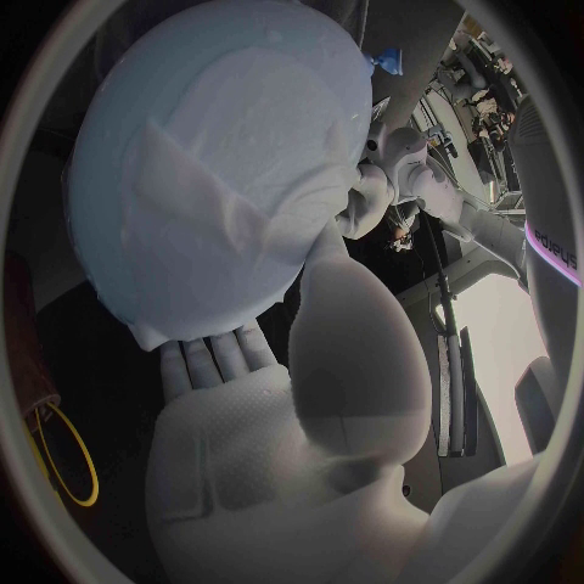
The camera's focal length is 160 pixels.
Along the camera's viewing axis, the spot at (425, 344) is 139 cm out.
